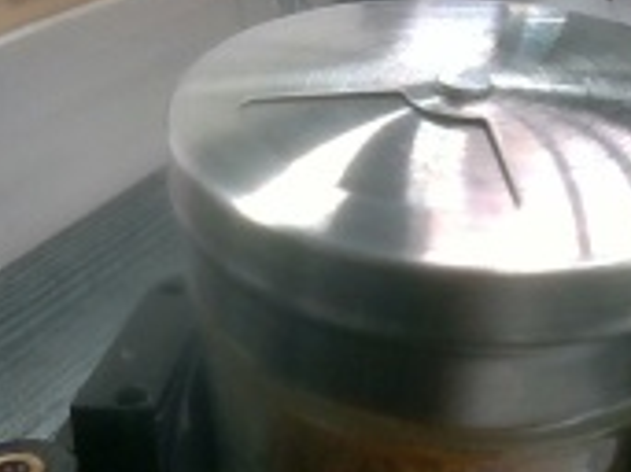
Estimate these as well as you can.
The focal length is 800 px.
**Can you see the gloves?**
nope

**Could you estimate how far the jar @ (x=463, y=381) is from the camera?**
0.057 m

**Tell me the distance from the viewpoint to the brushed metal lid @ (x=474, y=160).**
0.062 m

